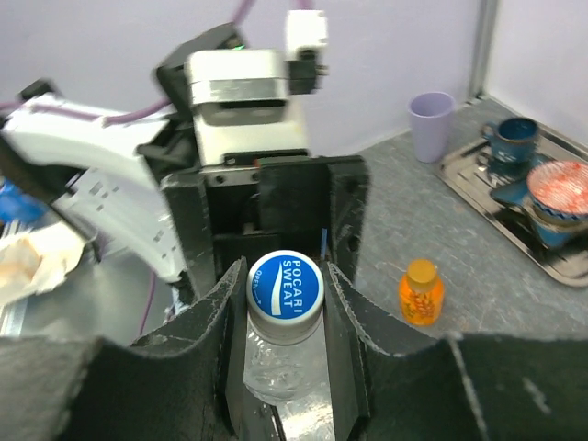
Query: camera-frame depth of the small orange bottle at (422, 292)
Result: 19.4 inches
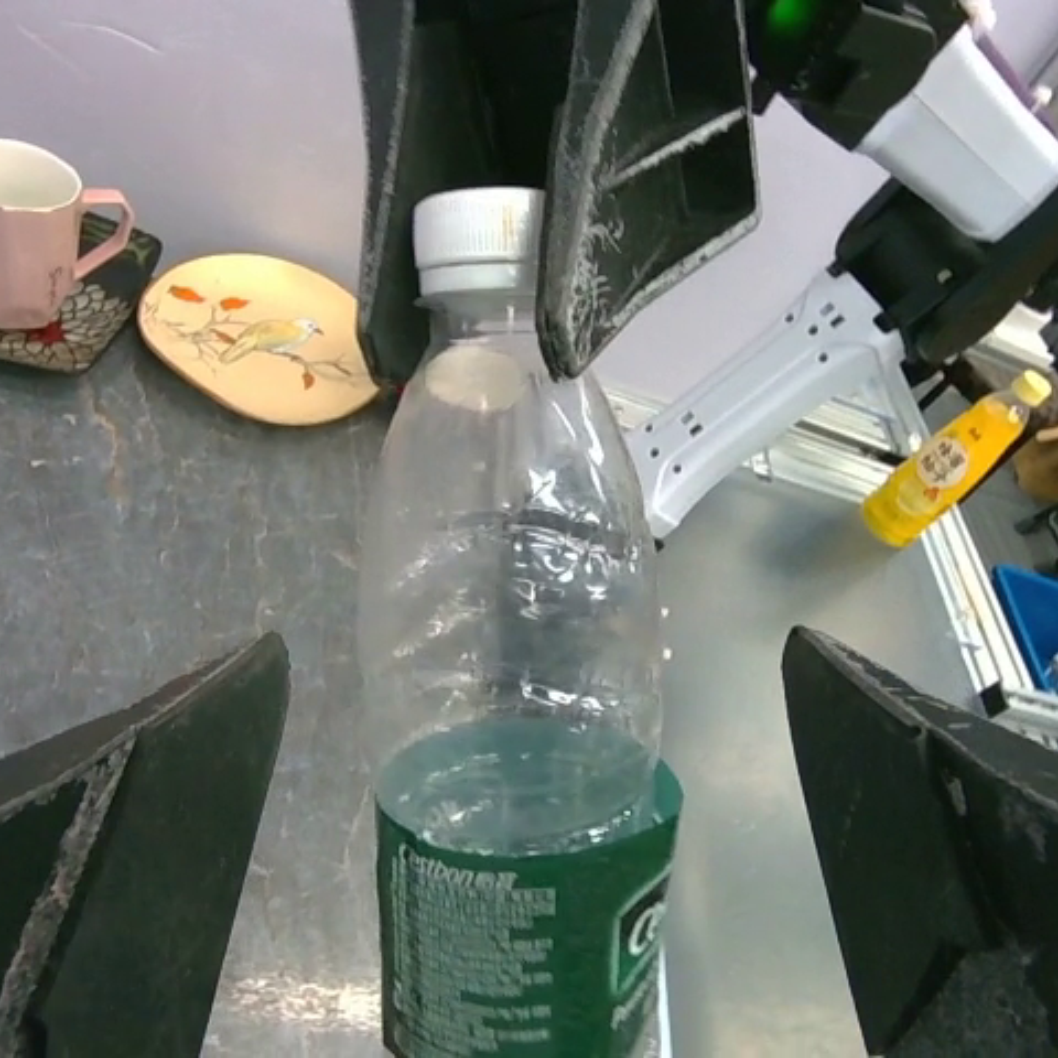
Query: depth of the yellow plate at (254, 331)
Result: 28.7 inches
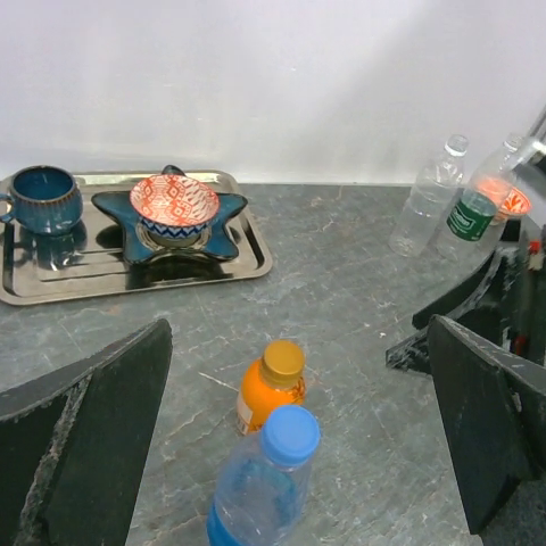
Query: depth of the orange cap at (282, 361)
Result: 15.9 inches
